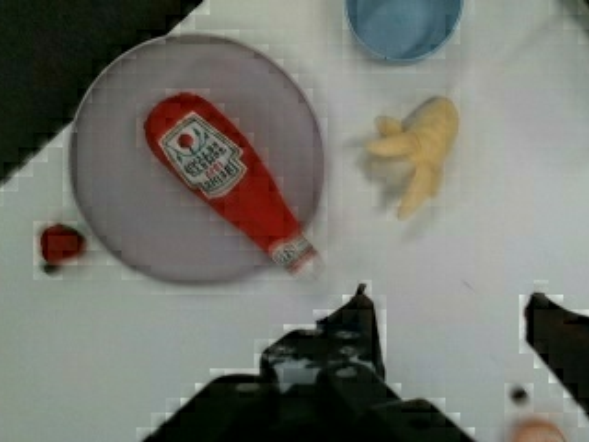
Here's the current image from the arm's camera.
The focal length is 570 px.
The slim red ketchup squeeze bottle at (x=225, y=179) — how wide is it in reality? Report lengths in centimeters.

6.1 cm

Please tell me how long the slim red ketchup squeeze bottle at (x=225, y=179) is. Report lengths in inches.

8.1 in

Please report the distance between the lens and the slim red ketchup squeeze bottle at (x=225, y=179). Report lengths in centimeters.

51.4 cm

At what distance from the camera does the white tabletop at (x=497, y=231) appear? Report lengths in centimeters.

55.8 cm

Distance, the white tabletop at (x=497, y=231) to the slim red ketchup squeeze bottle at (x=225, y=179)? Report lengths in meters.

0.267 m

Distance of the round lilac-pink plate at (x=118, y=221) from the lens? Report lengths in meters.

0.548 m

